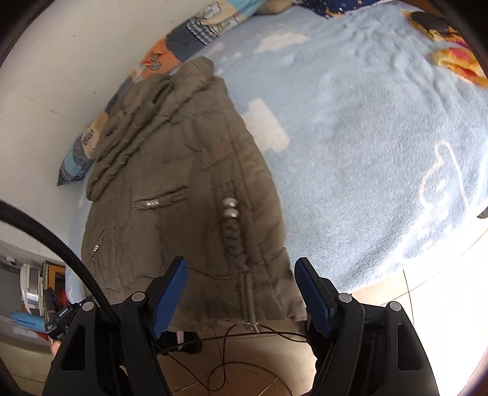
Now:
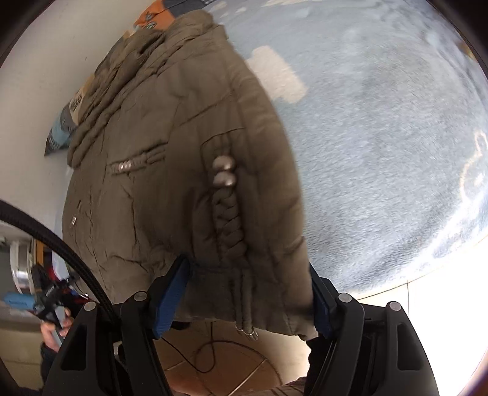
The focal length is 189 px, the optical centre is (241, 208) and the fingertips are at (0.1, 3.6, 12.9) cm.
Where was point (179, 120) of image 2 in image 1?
[196, 170]
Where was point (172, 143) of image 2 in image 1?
[193, 188]
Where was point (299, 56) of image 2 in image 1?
[285, 109]
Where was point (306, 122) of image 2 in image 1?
[288, 167]
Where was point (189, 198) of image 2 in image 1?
[206, 227]
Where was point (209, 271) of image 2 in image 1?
[220, 278]
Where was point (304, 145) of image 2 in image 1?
[287, 184]
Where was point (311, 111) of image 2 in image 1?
[293, 157]
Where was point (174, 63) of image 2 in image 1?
[187, 118]
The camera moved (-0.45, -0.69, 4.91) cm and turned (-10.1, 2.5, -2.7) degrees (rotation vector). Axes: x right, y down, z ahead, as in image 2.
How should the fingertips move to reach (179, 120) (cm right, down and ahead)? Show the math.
In image 1: (196, 170)
Lens distortion: too large to triangulate
Estimated depth ≈ 12.5 cm
Right of the camera ≈ -4.7 cm
Down from the camera ≈ -6.7 cm
From the fingertips = (right, down, depth) − fingertips = (-4.7, -6.7, 12.5) − (0.1, 3.6, 12.9) = (-4.8, -10.3, -0.4) cm
Between the fingers? no
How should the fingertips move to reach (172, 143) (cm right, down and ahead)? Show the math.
In image 1: (193, 188)
Lens distortion: too large to triangulate
Estimated depth ≈ 12.4 cm
Right of the camera ≈ -5.0 cm
Down from the camera ≈ -4.7 cm
From the fingertips = (right, down, depth) − fingertips = (-5.0, -4.7, 12.4) − (0.1, 3.6, 12.9) = (-5.1, -8.3, -0.5) cm
Between the fingers? no
